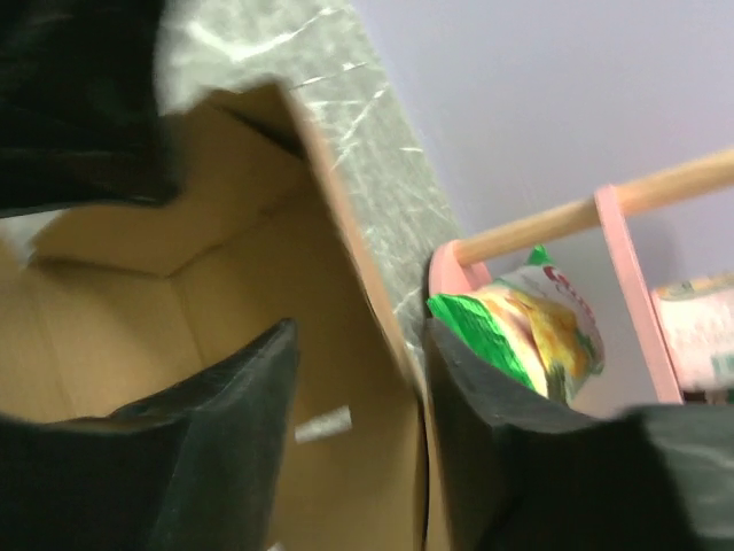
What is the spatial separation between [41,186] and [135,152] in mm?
25

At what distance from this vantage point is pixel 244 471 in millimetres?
91

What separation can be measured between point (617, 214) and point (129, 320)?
1.190 feet

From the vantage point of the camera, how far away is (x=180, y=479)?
62 mm

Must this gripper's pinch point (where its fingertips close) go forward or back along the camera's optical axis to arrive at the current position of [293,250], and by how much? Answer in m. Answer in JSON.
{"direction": "forward", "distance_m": 0.045}

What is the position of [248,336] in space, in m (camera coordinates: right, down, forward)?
(-0.058, 0.029, 0.206)

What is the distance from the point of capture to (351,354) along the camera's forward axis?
0.610 feet

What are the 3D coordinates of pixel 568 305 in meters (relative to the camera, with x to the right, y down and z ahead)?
(0.205, 0.035, 0.478)

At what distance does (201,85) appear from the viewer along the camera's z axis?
0.28m

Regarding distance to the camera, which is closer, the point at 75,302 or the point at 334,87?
the point at 75,302

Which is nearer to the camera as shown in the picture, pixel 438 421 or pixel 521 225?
pixel 438 421

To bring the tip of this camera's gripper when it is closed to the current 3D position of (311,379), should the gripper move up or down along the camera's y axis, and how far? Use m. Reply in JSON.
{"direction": "down", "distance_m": 0.027}

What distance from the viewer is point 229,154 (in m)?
0.15

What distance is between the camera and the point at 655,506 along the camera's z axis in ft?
0.10

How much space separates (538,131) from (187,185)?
1.589ft

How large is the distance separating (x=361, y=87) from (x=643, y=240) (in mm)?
395

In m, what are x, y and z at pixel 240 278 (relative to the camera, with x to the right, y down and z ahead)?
(-0.061, 0.002, 0.205)

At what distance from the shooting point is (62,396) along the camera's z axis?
173 millimetres

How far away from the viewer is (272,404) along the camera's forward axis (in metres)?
0.11

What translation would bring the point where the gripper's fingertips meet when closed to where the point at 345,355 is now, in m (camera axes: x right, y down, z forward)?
(-0.007, 0.015, 0.038)

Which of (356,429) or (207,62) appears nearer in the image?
(356,429)

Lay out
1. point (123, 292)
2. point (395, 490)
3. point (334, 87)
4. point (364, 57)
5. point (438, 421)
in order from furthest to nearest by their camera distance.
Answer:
1. point (364, 57)
2. point (334, 87)
3. point (123, 292)
4. point (395, 490)
5. point (438, 421)

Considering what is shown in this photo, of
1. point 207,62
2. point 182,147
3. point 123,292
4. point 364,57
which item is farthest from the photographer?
point 364,57

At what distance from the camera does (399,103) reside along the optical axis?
1.842ft

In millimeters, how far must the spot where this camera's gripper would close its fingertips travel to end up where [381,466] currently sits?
69

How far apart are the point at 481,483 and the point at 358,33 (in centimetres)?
54.7

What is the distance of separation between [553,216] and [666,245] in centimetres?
22.5
